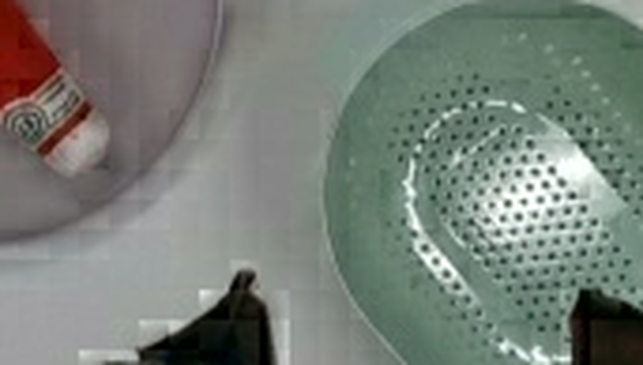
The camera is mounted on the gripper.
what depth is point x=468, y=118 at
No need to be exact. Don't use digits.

fifty-five centimetres

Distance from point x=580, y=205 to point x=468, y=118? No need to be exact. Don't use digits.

seven centimetres

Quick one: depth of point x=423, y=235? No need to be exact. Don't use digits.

fifty-five centimetres

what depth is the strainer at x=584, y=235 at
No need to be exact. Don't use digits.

fifty-six centimetres

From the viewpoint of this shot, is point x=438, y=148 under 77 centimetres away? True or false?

true

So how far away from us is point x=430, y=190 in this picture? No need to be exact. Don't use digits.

fifty-five centimetres

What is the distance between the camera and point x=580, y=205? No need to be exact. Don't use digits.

fifty-six centimetres

